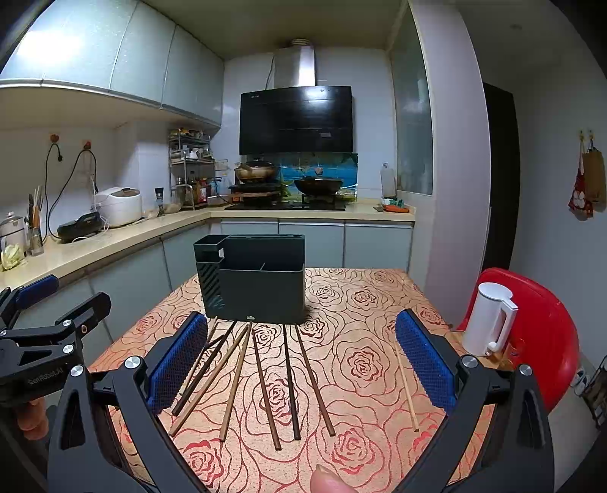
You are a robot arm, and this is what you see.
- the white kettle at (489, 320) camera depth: 0.526m
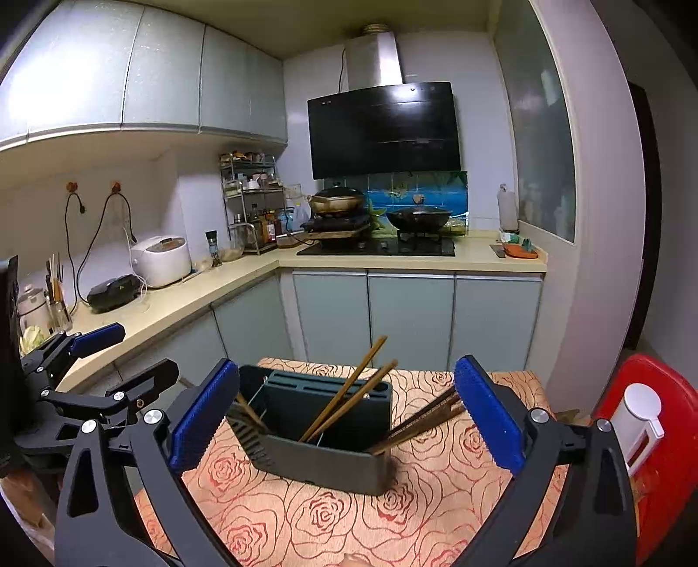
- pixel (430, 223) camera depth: 1.162m
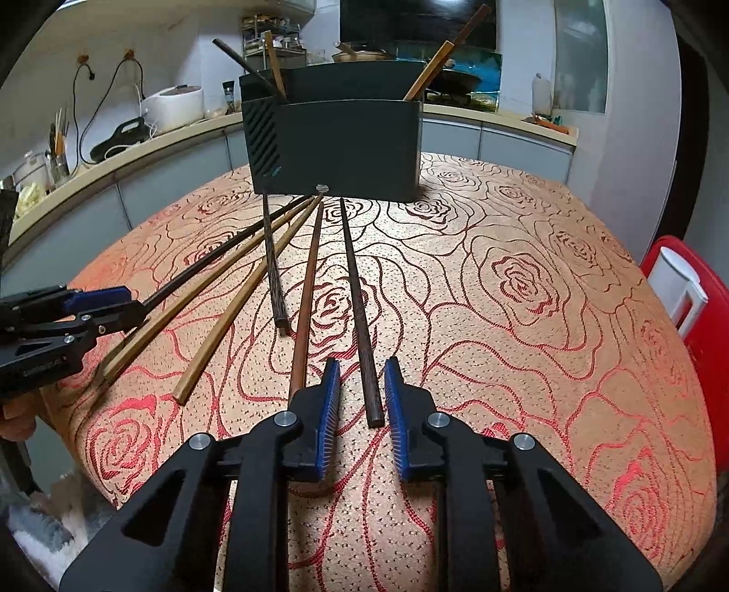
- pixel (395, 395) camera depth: 0.095m
